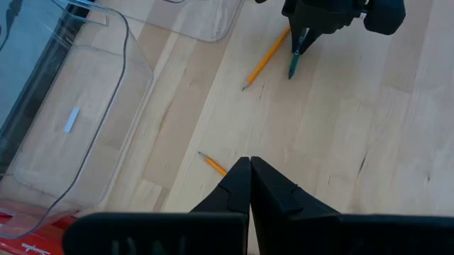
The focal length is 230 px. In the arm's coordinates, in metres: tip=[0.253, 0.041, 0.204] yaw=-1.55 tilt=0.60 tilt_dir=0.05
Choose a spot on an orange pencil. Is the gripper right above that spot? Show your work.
Orange pencil: at (207, 159)
Going straight down, the gripper lands at: (240, 182)
Error right in the picture ≈ -0.046 m
Error up in the picture ≈ 0.032 m
Picture right, in the arm's axes = (cos(yaw), sin(yaw)) = (cos(-1.55), sin(-1.55)) = (0.021, -1.000)
Picture up, in the arm's axes = (-sin(yaw), cos(yaw)) = (1.000, 0.021)
Move = error right × picture right + error up × picture up = -0.046 × (0.021, -1.000) + 0.032 × (1.000, 0.021) = (0.031, 0.047) m
New position = tip + move = (0.253, 0.041) + (0.031, 0.047) = (0.284, 0.088) m
Length of the move = √(0.031² + 0.047²) = 0.056 m
Lined up (within 0.02 m)? 0.056 ≥ 0.02, so no
